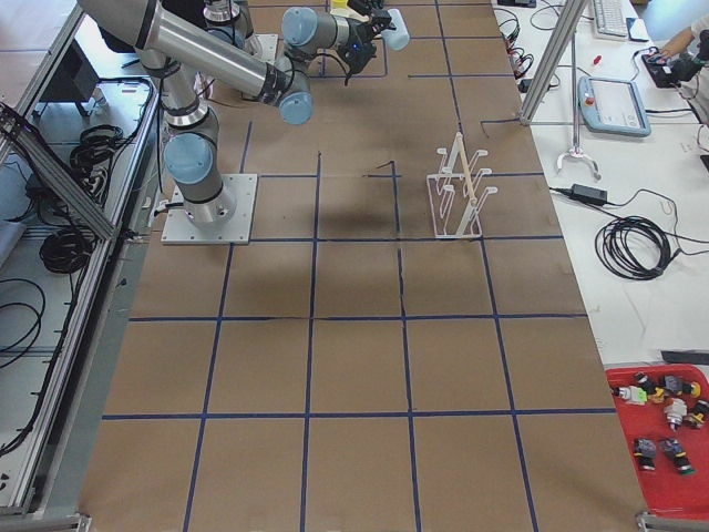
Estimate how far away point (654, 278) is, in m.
1.186
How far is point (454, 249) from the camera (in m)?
1.155
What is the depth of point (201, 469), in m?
0.889
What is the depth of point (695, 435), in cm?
97.8
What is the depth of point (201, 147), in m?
1.035
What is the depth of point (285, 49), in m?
0.957
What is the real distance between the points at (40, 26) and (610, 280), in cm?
230.6
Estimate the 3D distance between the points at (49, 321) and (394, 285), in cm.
158.4
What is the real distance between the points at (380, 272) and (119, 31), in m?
0.771
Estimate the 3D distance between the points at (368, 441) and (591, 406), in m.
0.522
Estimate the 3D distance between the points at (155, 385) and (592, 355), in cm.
106.3
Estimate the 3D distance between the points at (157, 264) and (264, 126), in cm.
58.9
